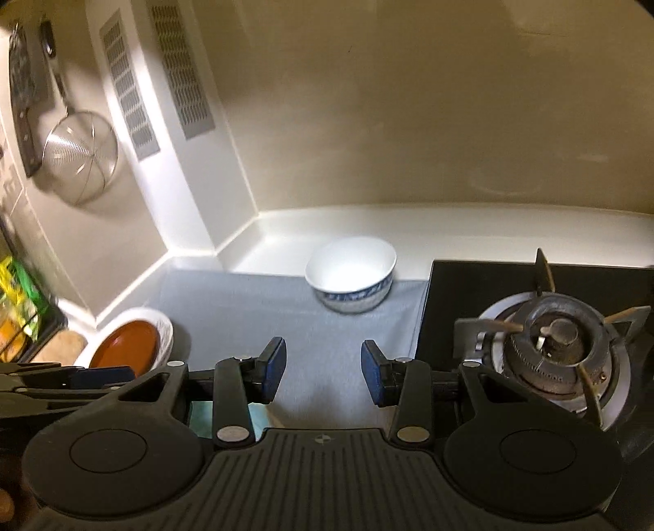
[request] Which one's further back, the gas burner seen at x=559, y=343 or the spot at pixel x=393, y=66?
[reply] spot at pixel x=393, y=66
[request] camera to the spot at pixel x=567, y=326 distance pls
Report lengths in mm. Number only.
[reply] 225
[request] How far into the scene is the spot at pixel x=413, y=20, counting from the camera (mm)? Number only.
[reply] 310
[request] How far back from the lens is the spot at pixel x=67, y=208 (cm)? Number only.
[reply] 37.6
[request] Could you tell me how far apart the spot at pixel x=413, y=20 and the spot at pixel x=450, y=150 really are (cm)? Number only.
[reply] 21.5
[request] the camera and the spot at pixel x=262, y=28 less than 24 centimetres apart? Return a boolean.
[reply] false
